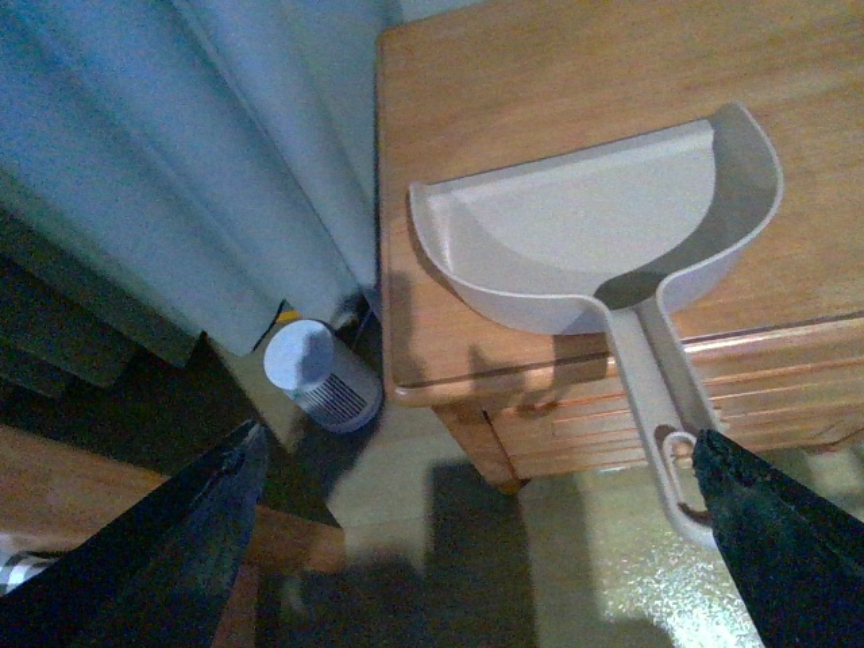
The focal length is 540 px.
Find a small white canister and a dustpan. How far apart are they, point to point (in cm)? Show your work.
Small white canister: at (311, 363), depth ≈ 76.1 cm
Dustpan: at (604, 236), depth ≈ 37.1 cm
Difference in the image plane ≈ 30.9 cm
Depth difference = 76.1 - 37.1 = 39.0 cm
Straight-line distance = sqrt(difference in the image plane^2 + depth difference^2) = sqrt(30.9^2 + 39.0^2) = 49.8 cm
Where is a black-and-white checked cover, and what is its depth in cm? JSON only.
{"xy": [22, 566], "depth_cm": 32.2}
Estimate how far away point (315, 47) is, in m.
0.523
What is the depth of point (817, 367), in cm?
38.9
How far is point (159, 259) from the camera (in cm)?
71.1
